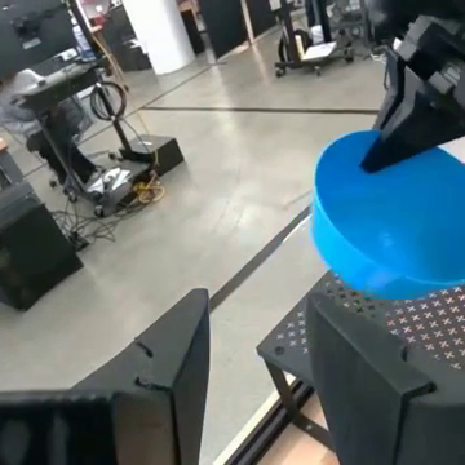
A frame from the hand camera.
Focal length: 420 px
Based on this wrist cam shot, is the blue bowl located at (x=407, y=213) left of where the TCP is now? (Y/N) N.
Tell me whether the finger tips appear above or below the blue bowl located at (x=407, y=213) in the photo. Below.
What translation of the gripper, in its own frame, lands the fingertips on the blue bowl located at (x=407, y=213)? 120 mm to the right / 31 mm down / 188 mm forward.
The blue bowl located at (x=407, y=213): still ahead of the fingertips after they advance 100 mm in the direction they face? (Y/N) Y.
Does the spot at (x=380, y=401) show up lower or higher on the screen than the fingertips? Lower.
